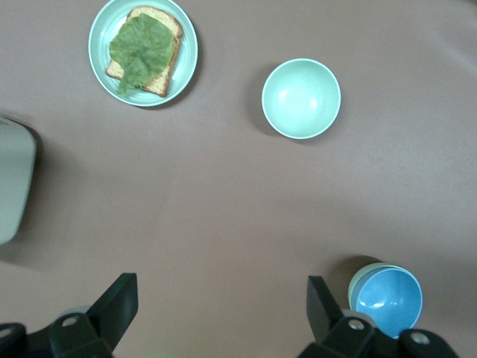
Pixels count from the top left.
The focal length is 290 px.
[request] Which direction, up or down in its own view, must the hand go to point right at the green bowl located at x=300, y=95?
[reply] up
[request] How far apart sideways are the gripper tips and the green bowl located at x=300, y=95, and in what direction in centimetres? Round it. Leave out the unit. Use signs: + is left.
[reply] -12
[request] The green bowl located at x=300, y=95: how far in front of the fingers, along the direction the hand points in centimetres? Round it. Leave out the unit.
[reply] 39
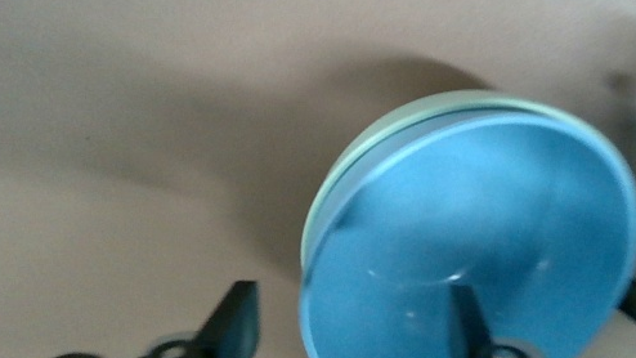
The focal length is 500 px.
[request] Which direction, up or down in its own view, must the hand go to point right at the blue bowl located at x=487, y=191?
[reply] up
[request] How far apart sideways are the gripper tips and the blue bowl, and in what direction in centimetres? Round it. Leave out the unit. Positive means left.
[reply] -6
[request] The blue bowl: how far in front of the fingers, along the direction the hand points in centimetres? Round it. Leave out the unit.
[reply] 7
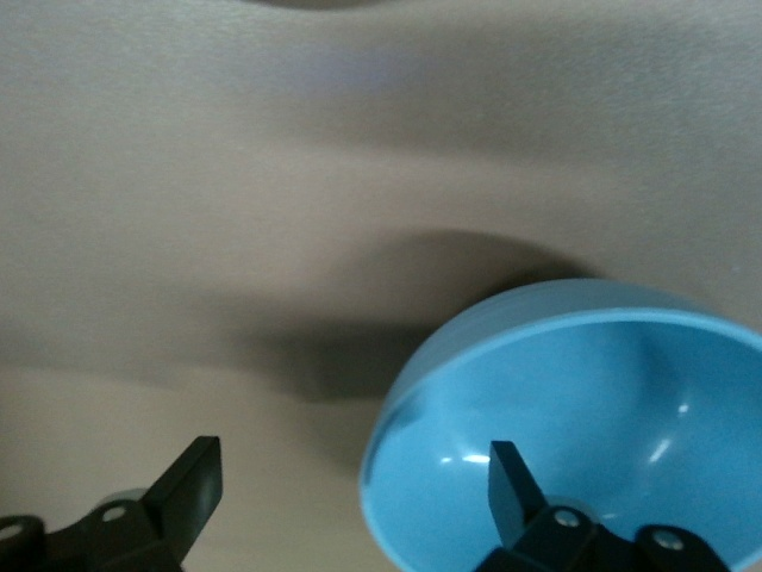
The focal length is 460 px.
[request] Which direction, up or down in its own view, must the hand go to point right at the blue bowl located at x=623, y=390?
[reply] up
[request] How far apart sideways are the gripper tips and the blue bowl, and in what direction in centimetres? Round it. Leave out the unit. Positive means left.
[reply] -11
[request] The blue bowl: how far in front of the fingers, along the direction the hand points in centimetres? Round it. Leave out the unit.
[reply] 2
